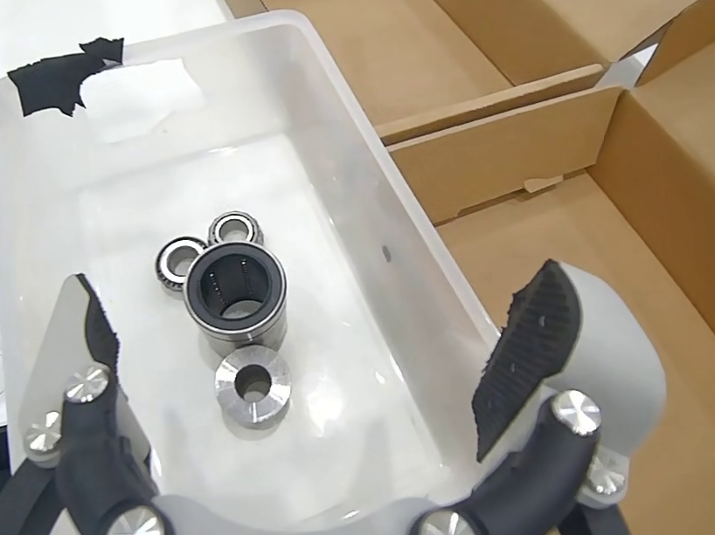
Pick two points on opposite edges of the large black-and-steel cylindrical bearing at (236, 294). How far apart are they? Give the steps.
Actual size ~ 5.2 cm
Opposite edges: (183, 294), (287, 294)
Size in pixels = 287 - 183 = 104 px
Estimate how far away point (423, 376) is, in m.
0.243
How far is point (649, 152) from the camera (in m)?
0.276
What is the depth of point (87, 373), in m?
0.085
